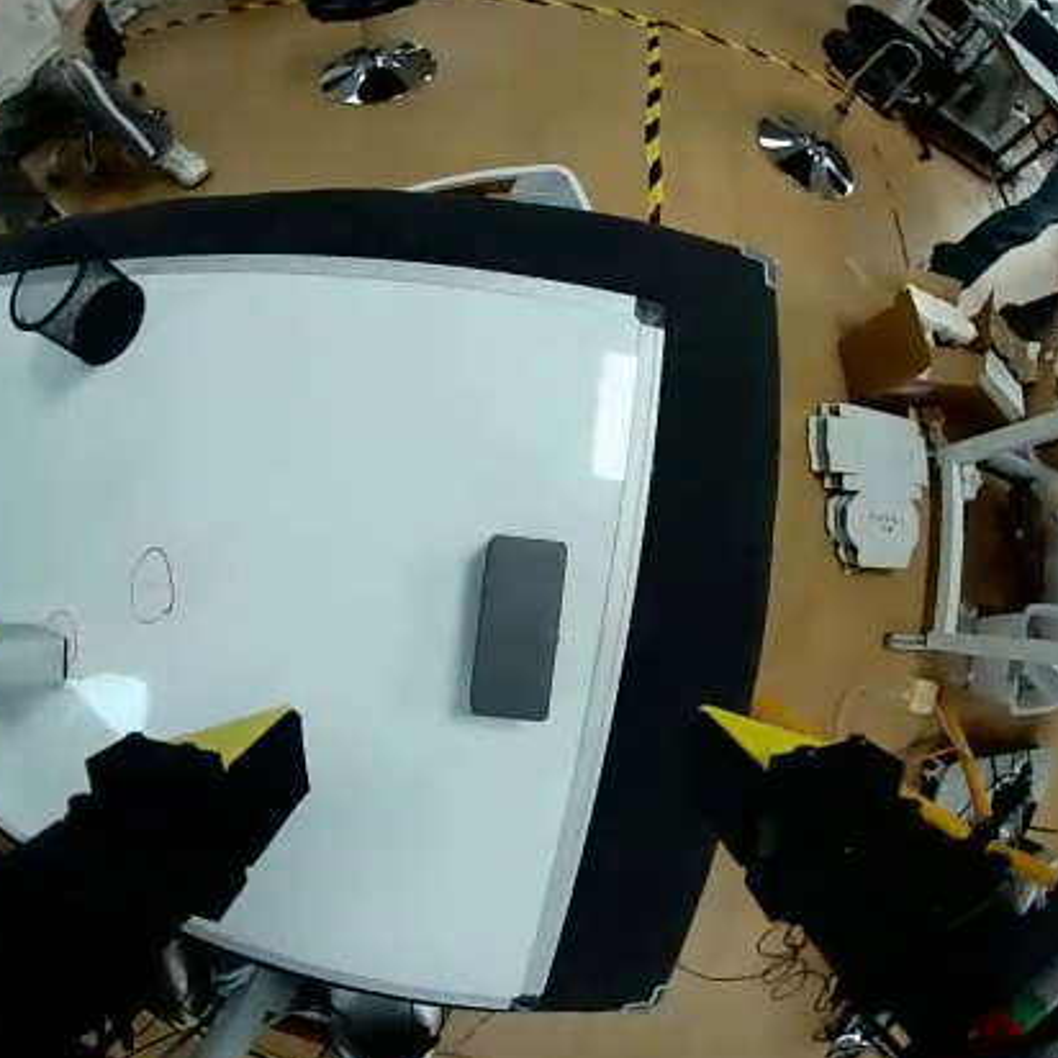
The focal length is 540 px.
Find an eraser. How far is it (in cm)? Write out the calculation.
Location: (525, 627)
Opposite edges: (507, 716), (527, 538)
Span in pixels = sqrt((527 - 507)^2 + (716 - 538)^2) = 179 px
Real span ≈ 10.7 cm
Distance = focal length * real span / span in pixels = 540 * 10.7 / 179 = 32.3 cm
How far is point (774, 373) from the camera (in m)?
0.373
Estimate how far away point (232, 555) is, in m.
0.354
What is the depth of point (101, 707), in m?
0.342
